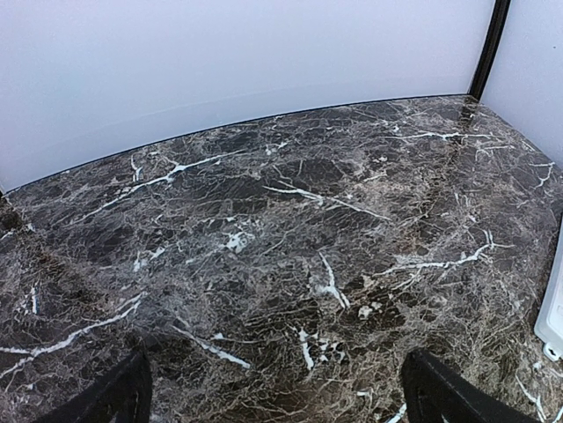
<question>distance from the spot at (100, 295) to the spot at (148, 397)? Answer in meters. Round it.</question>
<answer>0.25m</answer>
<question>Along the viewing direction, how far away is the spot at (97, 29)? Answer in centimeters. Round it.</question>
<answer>33cm</answer>
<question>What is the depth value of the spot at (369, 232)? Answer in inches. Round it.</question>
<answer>14in</answer>
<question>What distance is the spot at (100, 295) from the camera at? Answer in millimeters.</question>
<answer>288mm</answer>
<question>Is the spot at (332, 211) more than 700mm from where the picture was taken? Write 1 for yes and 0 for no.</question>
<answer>0</answer>
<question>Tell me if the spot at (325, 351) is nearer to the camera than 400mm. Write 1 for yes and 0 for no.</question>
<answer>1</answer>
